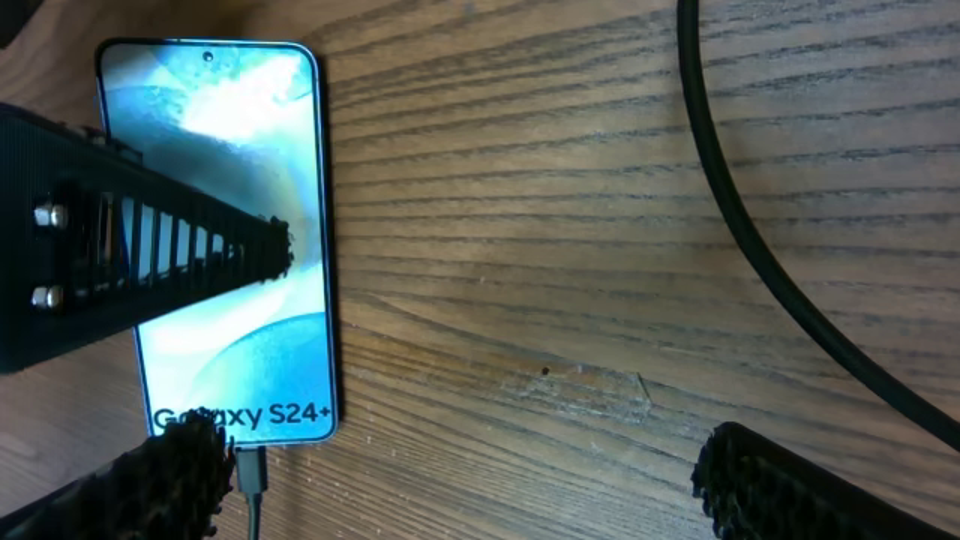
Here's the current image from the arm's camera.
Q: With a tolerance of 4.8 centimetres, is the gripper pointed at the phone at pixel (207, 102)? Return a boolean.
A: false
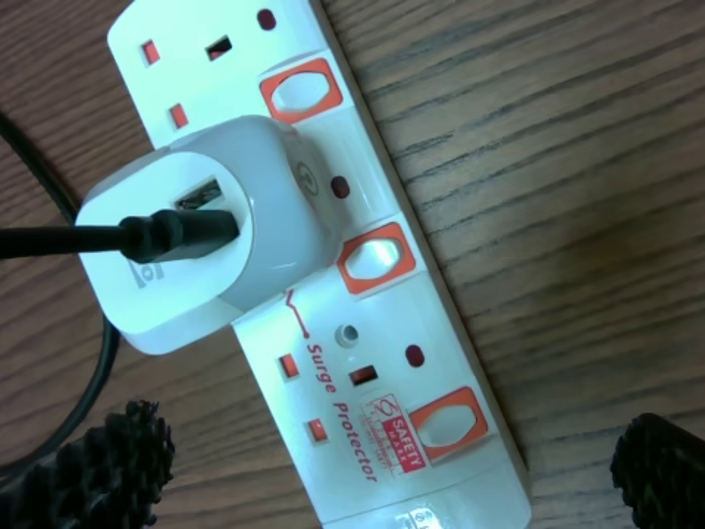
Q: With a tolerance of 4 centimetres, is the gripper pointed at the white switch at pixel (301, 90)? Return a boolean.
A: false
